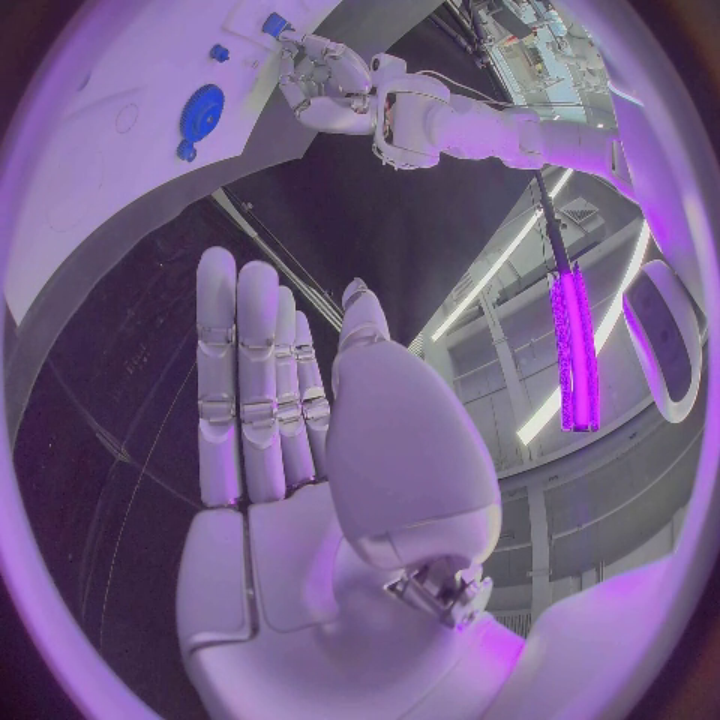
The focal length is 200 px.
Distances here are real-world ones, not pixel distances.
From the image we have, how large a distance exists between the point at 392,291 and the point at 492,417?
2.05 m

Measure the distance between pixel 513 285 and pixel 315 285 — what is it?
9.957 ft

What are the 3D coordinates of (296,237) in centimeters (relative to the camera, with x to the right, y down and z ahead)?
(-27.6, -47.5, 90.0)

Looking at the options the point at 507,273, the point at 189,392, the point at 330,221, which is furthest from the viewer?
the point at 507,273

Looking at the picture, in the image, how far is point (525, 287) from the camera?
224.8 cm

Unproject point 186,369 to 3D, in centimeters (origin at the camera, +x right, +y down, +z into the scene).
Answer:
(-56.5, 3.0, 55.1)

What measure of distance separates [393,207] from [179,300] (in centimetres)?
97.9

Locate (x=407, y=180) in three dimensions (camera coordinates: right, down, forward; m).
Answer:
(0.264, -0.692, 0.815)

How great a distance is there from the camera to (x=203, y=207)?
2.003ft

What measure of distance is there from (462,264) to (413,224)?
0.38 metres

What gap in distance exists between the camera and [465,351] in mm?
2714

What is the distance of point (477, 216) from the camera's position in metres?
0.92

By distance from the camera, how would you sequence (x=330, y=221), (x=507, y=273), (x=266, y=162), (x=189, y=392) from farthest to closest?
(x=507, y=273), (x=330, y=221), (x=189, y=392), (x=266, y=162)

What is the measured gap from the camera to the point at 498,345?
1.95 m

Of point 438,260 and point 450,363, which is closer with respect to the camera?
point 438,260

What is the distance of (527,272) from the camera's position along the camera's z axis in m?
2.27

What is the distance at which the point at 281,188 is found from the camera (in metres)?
0.75

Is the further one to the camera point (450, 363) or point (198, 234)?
point (450, 363)

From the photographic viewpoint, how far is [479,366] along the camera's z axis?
248.1cm

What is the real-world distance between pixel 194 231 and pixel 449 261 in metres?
1.26

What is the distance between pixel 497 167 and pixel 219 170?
132.6cm

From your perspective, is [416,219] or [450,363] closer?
[416,219]

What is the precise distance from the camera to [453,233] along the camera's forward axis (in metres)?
0.96
